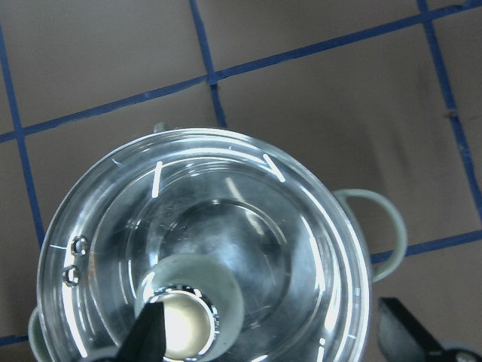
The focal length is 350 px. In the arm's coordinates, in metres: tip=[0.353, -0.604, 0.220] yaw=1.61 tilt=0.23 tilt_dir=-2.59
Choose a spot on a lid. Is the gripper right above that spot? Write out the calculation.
Lid: at (220, 195)
Where the gripper would land: (277, 257)
Error right in the picture ~ -0.054 m
Error up in the picture ~ 0.061 m
Picture right, in the arm's axes = (cos(yaw), sin(yaw)) = (cos(1.61), sin(1.61)) = (-0.039, 0.999)
Picture up, in the arm's axes = (-sin(yaw), cos(yaw)) = (-0.999, -0.039)
Move = error right * picture right + error up * picture up = -0.054 * (-0.039, 0.999) + 0.061 * (-0.999, -0.039) = (-0.059, -0.056) m
Target = tip + move = (0.353, -0.604) + (-0.059, -0.056) = (0.294, -0.660) m
Length of the move = sqrt((-0.059)**2 + (-0.056)**2) = 0.081 m
Lined up (within 0.02 m)? 0.081 >= 0.02, so no
